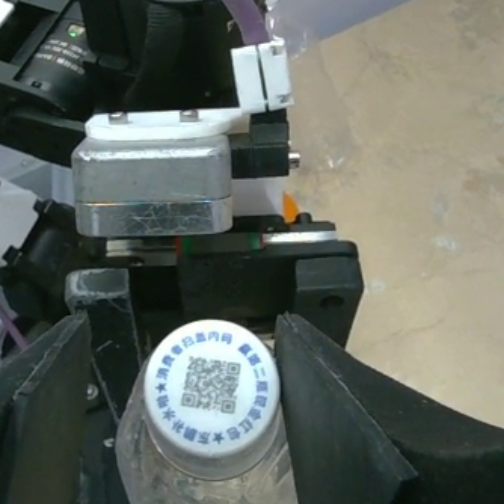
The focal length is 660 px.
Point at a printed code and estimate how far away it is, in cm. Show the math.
Location: (210, 391)
Edges: (184, 380), (236, 389)
Span in the image = √((236 - 184)² + (389 - 380)²) = 53 px
True span ≈ 1.1 cm
Depth = focal length · true span / span in the image = 660 · 1.1 / 53 = 13.7 cm
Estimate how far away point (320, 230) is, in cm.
22.8
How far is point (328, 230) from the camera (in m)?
0.228
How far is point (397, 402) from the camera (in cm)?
8.5
